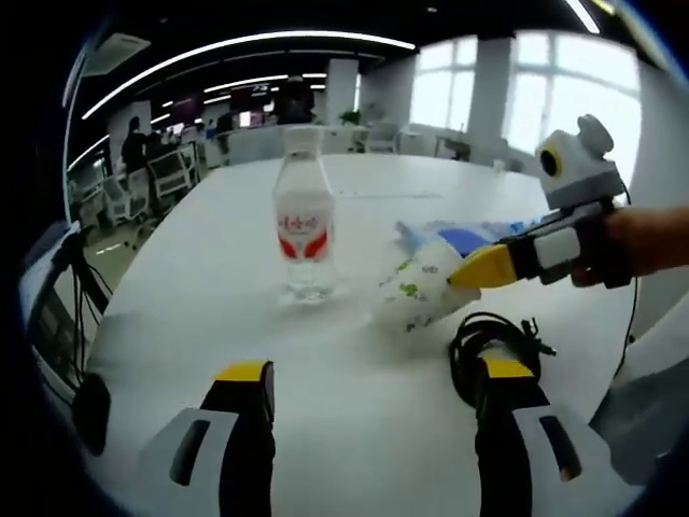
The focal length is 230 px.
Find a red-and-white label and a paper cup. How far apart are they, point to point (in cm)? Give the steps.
Red-and-white label: at (305, 232), depth: about 18.6 cm
Paper cup: at (415, 296), depth: about 17.2 cm
Offset across the image: about 10.3 cm
Depth offset = 18.6 - 17.2 = 1.4 cm
Straight-line distance = sqrt(offset across the image^2 + depth offset^2) = sqrt(10.3^2 + 1.4^2) = 10.4 cm
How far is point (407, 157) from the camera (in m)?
1.025
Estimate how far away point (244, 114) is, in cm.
234.7
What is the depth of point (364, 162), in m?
0.848
